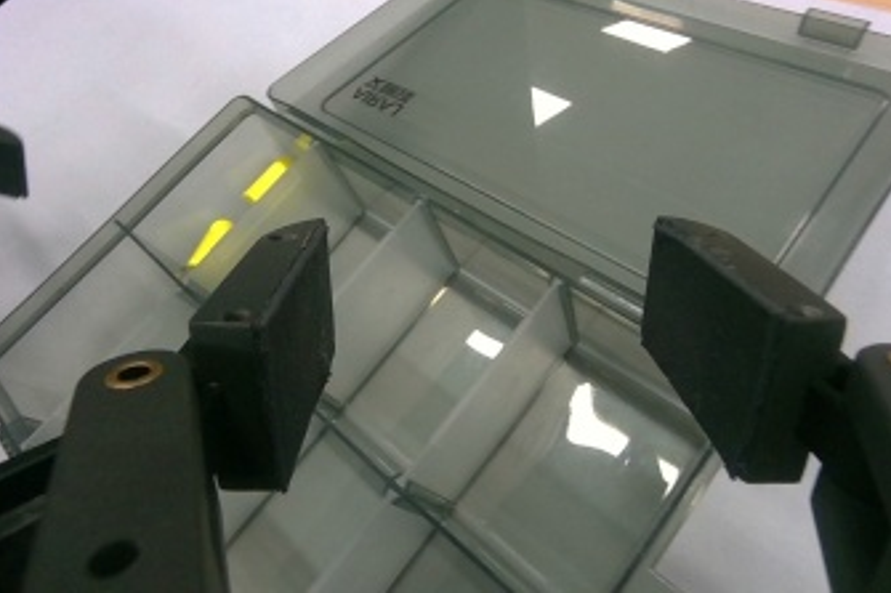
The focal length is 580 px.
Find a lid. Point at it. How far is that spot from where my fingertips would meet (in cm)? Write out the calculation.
Where the fingertips would meet: pixel (494, 307), depth: about 11.2 cm
Lid: pixel (591, 99), depth: about 22.4 cm
Ahead = object depth - fingertip depth = 22.4 - 11.2 = 11.2 cm
Right of the fingertips: about 4.7 cm
Down from the fingertips: about -7.4 cm
Distance = sqrt(ahead^2 + right^2 + down^2) = sqrt(11.2^2 + 4.7^2 + (-7.4)^2) = 14.2 cm
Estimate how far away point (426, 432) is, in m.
0.177
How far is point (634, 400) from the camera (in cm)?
16.6
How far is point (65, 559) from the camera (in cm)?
4.6
